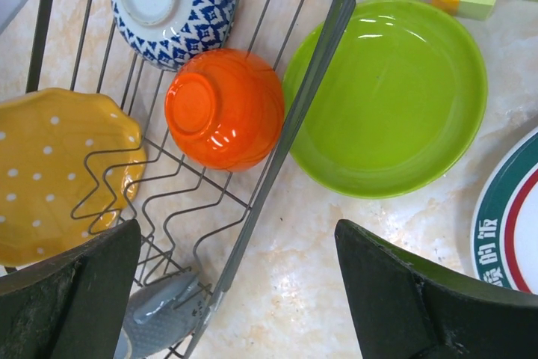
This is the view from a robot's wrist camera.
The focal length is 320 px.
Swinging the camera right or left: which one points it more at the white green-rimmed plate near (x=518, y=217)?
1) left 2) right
2)
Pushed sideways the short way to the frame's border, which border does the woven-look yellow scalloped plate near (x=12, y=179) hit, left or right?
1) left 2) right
1)
